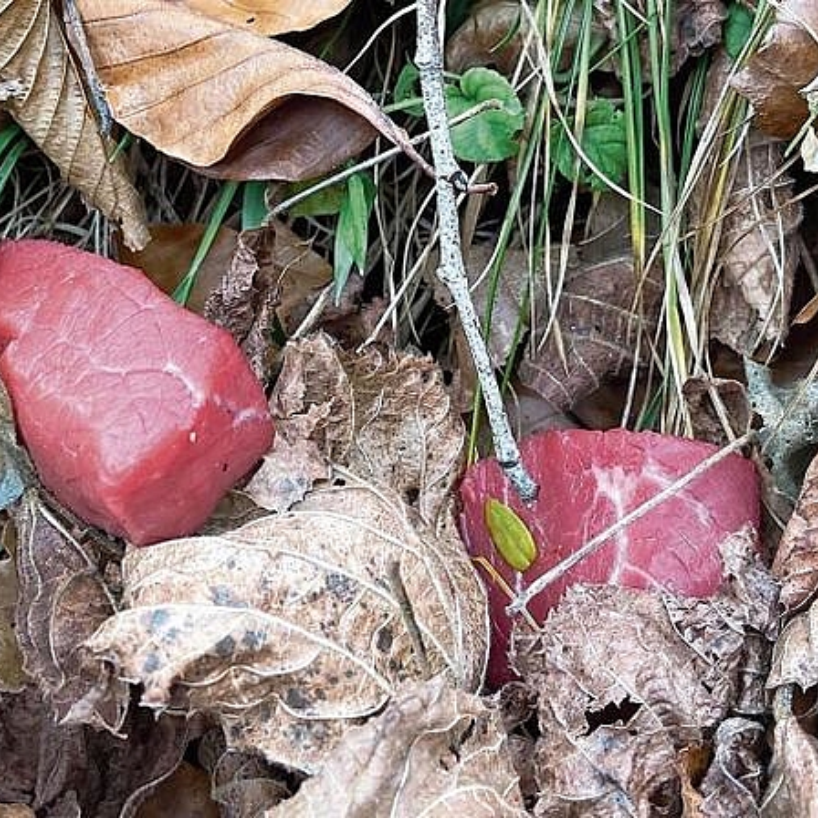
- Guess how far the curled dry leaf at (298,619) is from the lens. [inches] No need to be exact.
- 14 inches.
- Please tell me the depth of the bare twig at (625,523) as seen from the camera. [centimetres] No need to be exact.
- 39 centimetres.
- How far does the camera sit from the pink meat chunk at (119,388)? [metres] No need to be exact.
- 0.38 metres.
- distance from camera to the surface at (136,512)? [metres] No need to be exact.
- 0.37 metres.
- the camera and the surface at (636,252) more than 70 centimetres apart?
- No.
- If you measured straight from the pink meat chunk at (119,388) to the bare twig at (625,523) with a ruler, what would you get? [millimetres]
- 93 millimetres.
